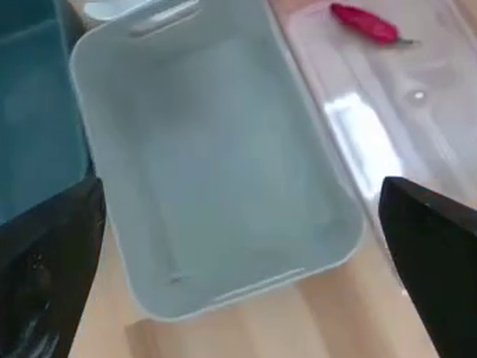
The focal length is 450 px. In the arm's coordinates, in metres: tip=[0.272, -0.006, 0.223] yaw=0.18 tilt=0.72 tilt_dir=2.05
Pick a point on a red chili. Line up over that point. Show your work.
Red chili: at (380, 31)
Where the gripper would land: (296, 247)
Error right in the image ~ 0.071 m
Error up in the image ~ 0.153 m
Image right, in the arm's axes = (cos(yaw), sin(yaw)) = (cos(0.18), sin(0.18)) = (0.984, 0.179)
Image up, in the arm's axes = (-sin(yaw), cos(yaw)) = (-0.179, 0.984)
Move = error right * image right + error up * image up = 0.071 * (0.984, 0.179) + 0.153 * (-0.179, 0.984) = (0.042, 0.163) m
Target = tip + move = (0.272, -0.006) + (0.042, 0.163) = (0.314, 0.157) m
Length of the move = sqrt(0.042**2 + 0.163**2) = 0.168 m
Already lined up (within 0.02 m)? 0.168 >= 0.02, so no
